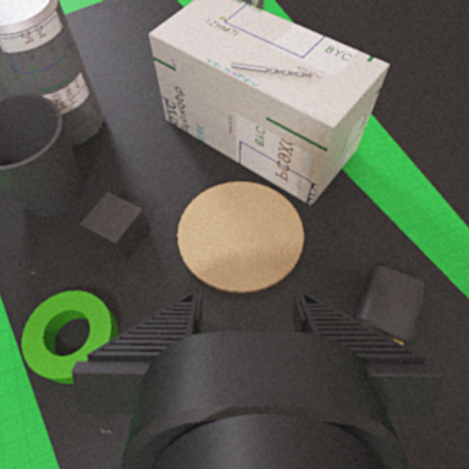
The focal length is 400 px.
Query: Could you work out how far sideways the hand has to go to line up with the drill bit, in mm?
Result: right by 21 millimeters
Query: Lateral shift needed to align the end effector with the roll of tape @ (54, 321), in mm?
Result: left by 131 millimeters
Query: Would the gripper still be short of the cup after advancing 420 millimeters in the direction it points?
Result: no
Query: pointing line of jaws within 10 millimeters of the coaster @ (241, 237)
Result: no
